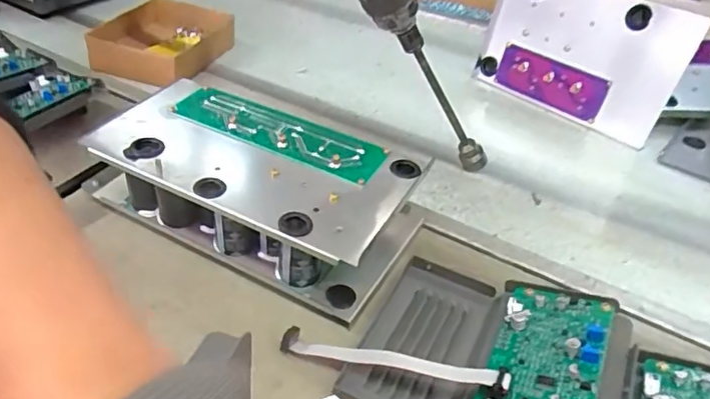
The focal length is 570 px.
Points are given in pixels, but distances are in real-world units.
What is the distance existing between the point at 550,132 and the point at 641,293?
0.952 feet

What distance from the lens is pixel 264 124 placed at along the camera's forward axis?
0.537 metres

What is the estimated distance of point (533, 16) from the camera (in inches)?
29.47

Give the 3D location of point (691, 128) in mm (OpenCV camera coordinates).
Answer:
(400, -84, 753)

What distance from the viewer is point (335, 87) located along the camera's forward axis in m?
0.772

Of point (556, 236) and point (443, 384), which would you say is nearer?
point (443, 384)

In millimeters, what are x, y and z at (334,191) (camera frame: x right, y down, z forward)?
(-18, -6, 468)

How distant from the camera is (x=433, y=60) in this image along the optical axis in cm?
87.3

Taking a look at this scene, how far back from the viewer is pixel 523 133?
2.559 feet

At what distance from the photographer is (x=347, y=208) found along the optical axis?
45.6cm

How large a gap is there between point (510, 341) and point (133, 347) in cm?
32.0

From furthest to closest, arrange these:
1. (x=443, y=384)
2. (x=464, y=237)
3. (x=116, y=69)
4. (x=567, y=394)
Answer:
(x=116, y=69)
(x=464, y=237)
(x=443, y=384)
(x=567, y=394)

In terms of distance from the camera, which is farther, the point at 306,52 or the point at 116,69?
the point at 306,52

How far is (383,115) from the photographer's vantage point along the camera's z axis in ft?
2.388

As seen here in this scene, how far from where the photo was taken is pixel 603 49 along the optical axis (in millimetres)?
711

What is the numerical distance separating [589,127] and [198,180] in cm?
50.3

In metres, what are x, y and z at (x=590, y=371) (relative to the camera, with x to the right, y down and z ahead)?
(0.147, 0.109, 0.379)

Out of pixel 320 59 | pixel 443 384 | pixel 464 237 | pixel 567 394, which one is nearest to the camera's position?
pixel 567 394

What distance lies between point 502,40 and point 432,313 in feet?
1.495

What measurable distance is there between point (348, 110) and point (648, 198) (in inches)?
13.44

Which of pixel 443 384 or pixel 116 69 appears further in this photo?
pixel 116 69

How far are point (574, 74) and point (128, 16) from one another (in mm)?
579

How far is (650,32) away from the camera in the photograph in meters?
0.672
